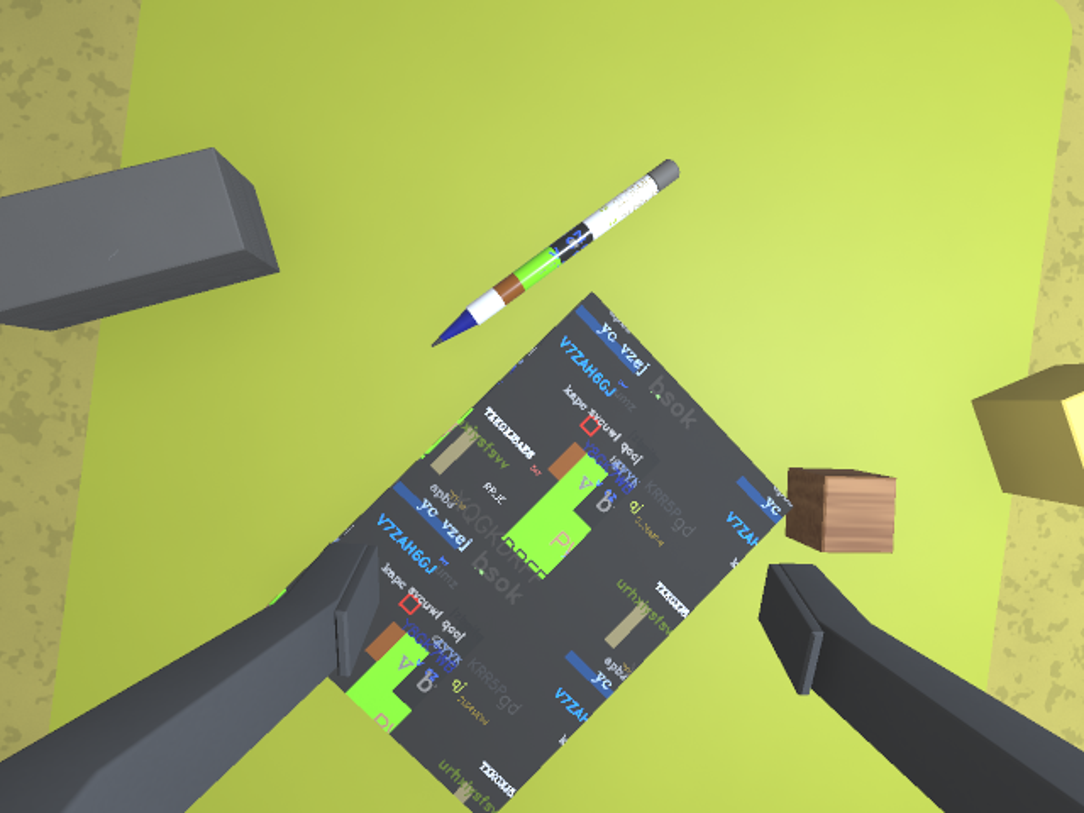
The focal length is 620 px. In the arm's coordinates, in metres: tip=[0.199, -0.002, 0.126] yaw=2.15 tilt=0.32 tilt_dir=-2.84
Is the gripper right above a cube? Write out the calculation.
Cube: pixel (1037, 434)
Spot straight below the gripper: (521, 485)
Gap right in the image ≈ 0.210 m
Gap up in the image ≈ 0.030 m
Image right, in the arm's axes = (cos(yaw), sin(yaw)) = (cos(2.15), sin(2.15)) = (-0.547, 0.837)
Image up, in the arm's axes = (-sin(yaw), cos(yaw)) = (-0.837, -0.547)
Move = gap right · image right + gap up · image up = 0.210 · (-0.547, 0.837) + 0.030 · (-0.837, -0.547) = (-0.140, 0.159) m
Goal = tip + move = (0.199, -0.002) + (-0.140, 0.159) = (0.059, 0.157) m
Length of the move = √((-0.140)² + 0.159²) = 0.212 m
Lined up (within 0.02 m)? 0.212 ≥ 0.02, so no
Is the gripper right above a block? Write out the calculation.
Block: pixel (840, 510)
Spot straight below the gripper: (521, 485)
Gap right in the image ≈ 0.125 m
Gap up in the image ≈ -0.004 m
Image right, in the arm's axes = (cos(yaw), sin(yaw)) = (cos(2.15), sin(2.15)) = (-0.547, 0.837)
Image up, in the arm's axes = (-sin(yaw), cos(yaw)) = (-0.837, -0.547)
Move = gap right · image right + gap up · image up = 0.125 · (-0.547, 0.837) + (-0.004) · (-0.837, -0.547) = (-0.065, 0.107) m
Goal = tip + move = (0.199, -0.002) + (-0.065, 0.107) = (0.134, 0.105) m
Length of the move = √((-0.065)² + 0.107²) = 0.125 m
Lined up (within 0.02 m)? 0.125 ≥ 0.02, so no
